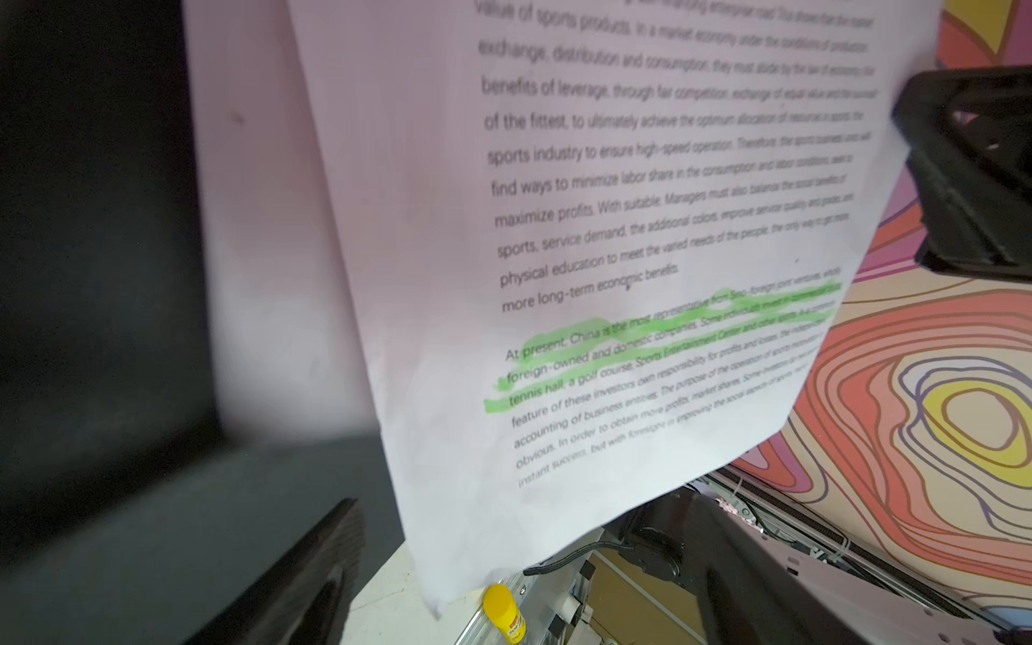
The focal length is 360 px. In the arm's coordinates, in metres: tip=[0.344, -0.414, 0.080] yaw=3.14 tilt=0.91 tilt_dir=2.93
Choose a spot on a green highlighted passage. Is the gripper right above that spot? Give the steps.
Green highlighted passage: at (636, 334)
Where the gripper would land: (372, 403)
Offset right in the picture ≈ 0.067 m
Offset up in the picture ≈ 0.018 m
Picture right, in the arm's axes = (cos(yaw), sin(yaw)) = (cos(3.14), sin(3.14)) = (-1.000, 0.002)
Picture up, in the arm's axes = (-sin(yaw), cos(yaw)) = (-0.002, -1.000)
Move = offset right · picture right + offset up · picture up = 0.067 · (-1.000, 0.002) + 0.018 · (-0.002, -1.000) = (-0.067, -0.018) m
Target = tip + move = (0.344, -0.414) + (-0.067, -0.018) = (0.277, -0.432) m
Length of the move = √((-0.067)² + (-0.018)²) = 0.069 m
Lined up (within 0.02 m)? 0.069 ≥ 0.02, so no
